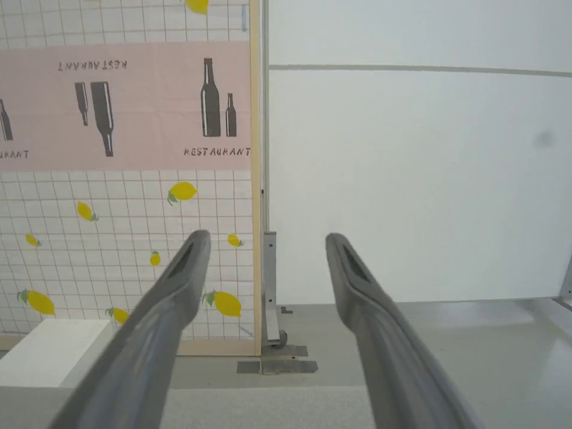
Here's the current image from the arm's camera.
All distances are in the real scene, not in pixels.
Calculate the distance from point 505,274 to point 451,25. about 84.9 cm
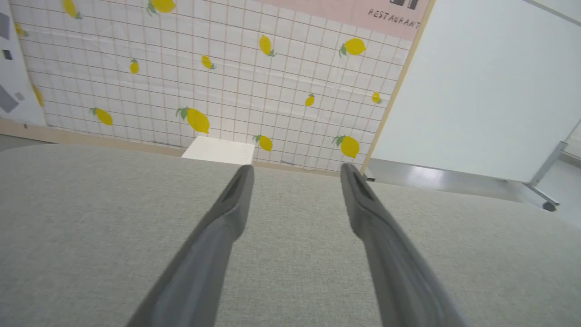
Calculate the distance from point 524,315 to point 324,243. about 21.7 cm
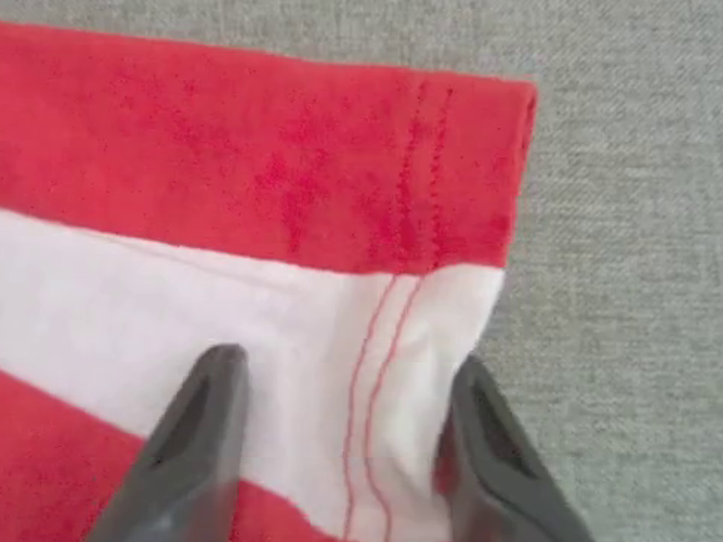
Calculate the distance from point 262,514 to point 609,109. about 8.7 cm
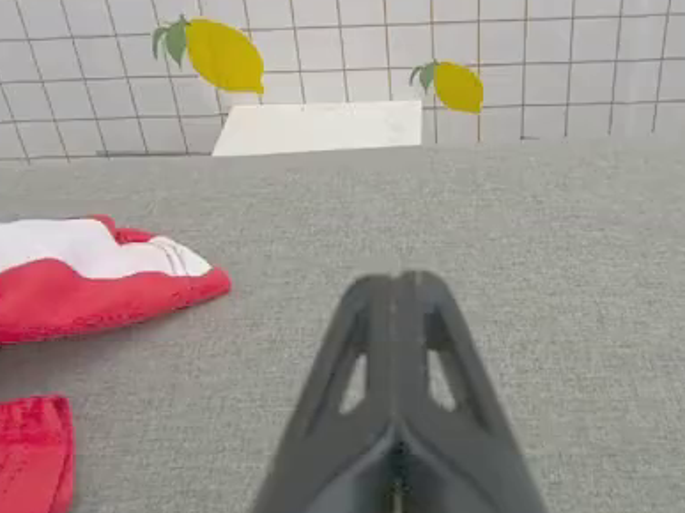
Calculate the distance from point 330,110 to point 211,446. about 70.9 cm
